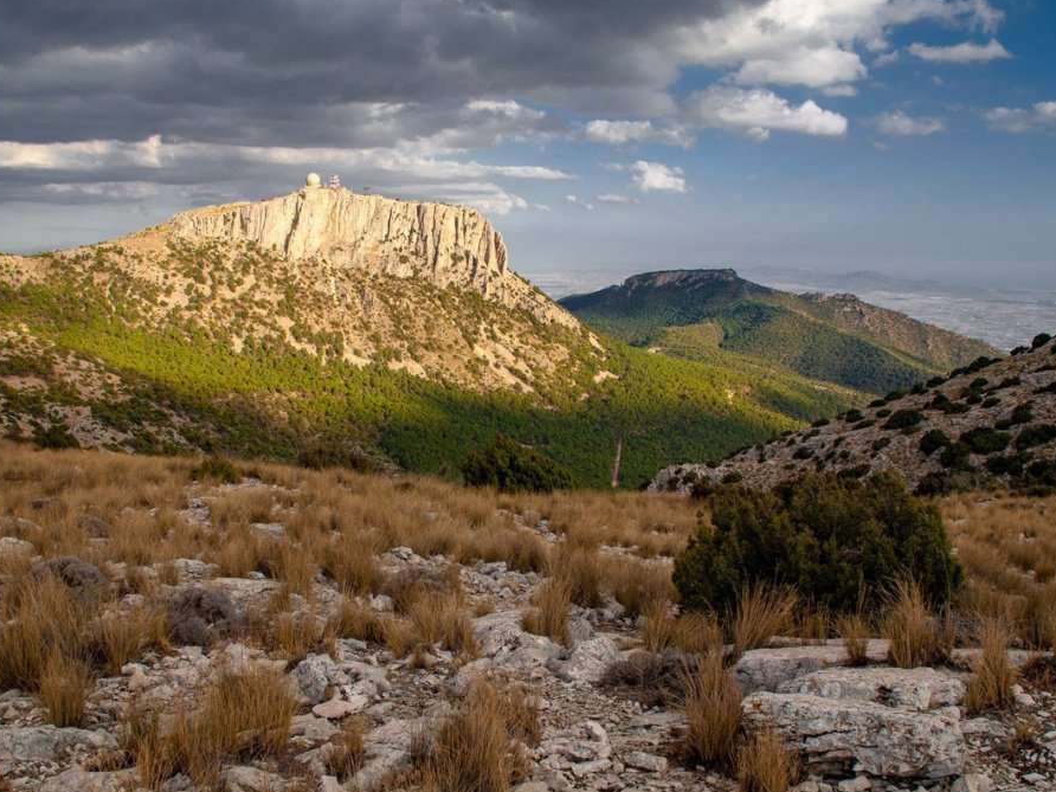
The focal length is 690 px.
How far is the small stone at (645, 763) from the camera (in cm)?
371.1
